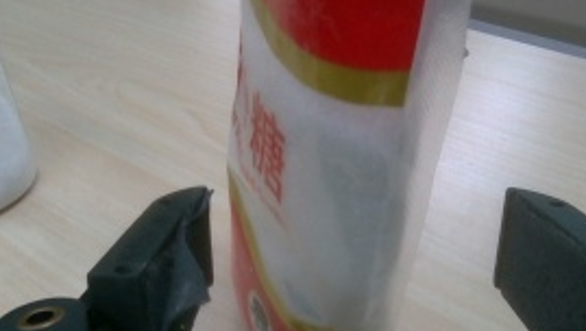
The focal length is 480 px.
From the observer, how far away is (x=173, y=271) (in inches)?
3.15

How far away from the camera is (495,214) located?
26.8 centimetres

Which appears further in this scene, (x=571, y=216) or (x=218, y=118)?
(x=218, y=118)

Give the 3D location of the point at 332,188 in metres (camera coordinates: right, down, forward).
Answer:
(0.008, 0.005, 0.101)

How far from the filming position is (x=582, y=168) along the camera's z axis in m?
0.308

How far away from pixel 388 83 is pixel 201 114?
0.273 meters

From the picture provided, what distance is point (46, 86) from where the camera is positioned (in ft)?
1.213

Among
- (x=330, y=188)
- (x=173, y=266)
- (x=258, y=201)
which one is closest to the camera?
(x=173, y=266)

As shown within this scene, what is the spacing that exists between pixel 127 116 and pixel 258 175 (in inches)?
9.35

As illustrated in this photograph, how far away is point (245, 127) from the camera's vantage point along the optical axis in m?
0.136

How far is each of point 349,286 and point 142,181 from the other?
0.630 ft

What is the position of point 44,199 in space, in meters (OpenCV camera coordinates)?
(-0.135, 0.019, 0.262)

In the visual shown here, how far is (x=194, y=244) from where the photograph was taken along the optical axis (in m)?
0.091

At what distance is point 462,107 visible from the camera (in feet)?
1.216

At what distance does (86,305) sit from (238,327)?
139mm

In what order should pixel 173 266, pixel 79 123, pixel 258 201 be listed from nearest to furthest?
pixel 173 266, pixel 258 201, pixel 79 123

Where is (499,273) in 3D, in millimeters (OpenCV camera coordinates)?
(46, 24, 102)

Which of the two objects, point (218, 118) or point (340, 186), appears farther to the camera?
point (218, 118)

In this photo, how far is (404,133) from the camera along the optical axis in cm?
8.7

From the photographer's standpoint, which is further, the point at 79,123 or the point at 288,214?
the point at 79,123

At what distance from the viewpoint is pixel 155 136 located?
317mm

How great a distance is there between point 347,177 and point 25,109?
0.315 meters

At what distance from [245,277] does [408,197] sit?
87 mm
